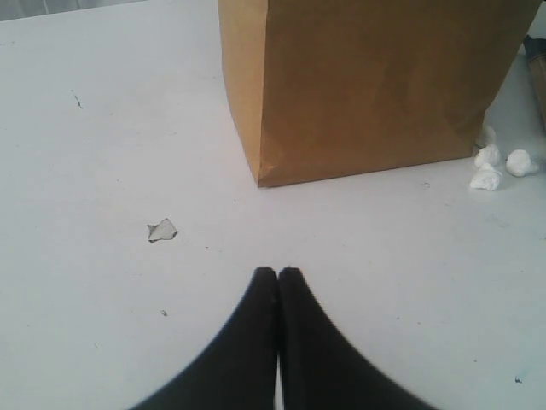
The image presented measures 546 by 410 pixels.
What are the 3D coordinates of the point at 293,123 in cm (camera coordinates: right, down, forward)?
(1.6, -4.6, 31.0)

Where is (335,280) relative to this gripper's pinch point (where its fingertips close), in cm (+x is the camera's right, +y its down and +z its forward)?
(4.2, 3.2, 16.5)

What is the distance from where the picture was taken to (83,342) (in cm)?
24.5

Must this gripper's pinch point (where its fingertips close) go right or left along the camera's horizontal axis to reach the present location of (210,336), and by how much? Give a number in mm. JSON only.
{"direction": "left", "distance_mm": 38}

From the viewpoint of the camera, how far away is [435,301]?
0.906ft

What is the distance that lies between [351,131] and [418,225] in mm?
90

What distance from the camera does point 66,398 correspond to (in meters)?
0.221

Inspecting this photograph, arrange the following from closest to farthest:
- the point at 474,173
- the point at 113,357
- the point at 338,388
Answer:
the point at 338,388 → the point at 113,357 → the point at 474,173

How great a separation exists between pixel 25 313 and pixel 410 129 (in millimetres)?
305

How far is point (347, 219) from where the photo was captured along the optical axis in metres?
0.329

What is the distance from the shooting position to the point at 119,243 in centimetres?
30.2

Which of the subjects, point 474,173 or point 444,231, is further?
point 474,173

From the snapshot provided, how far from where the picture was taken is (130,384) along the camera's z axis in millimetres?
228

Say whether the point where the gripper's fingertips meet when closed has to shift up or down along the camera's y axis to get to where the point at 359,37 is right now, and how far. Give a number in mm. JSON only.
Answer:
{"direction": "up", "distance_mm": 129}

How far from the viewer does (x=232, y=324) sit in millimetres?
86

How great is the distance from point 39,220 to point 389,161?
28.5 cm

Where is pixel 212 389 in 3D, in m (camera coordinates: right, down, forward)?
(-0.009, 0.030, 0.063)

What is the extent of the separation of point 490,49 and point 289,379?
12.48 inches

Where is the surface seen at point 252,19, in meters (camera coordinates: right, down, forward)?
(-0.013, -0.110, 0.279)

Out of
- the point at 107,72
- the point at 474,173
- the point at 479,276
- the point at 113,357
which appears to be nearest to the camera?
the point at 113,357

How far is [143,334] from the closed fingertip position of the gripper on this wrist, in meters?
0.162

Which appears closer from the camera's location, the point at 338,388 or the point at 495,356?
the point at 338,388

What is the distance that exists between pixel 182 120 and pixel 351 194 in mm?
188

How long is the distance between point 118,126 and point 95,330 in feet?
0.723

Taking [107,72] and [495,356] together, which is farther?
[107,72]

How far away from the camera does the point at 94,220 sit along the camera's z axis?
1.043 ft

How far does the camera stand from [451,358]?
0.247 metres
